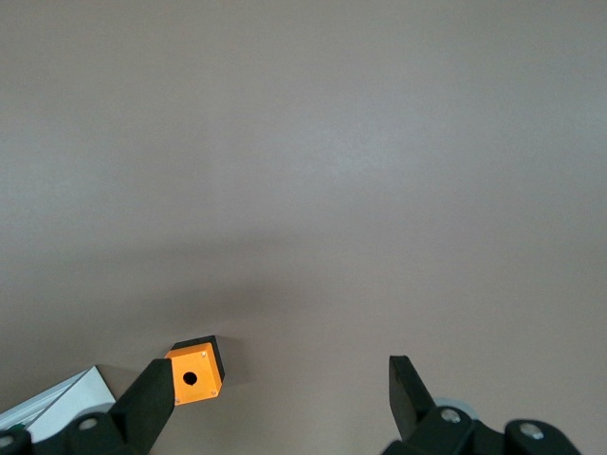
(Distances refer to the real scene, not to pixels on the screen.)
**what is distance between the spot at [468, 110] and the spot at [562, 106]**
Around 0.156 meters.

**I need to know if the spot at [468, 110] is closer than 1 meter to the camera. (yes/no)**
Yes.

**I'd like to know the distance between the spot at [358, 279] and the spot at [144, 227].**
Approximately 0.364 meters.

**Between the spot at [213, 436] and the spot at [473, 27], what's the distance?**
approx 0.811 meters

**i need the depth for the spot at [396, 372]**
The camera is 0.140 meters from the spot at [396, 372].

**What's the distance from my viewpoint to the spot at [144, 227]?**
I'd estimate 0.597 meters.

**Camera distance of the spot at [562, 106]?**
It's about 0.590 meters away.

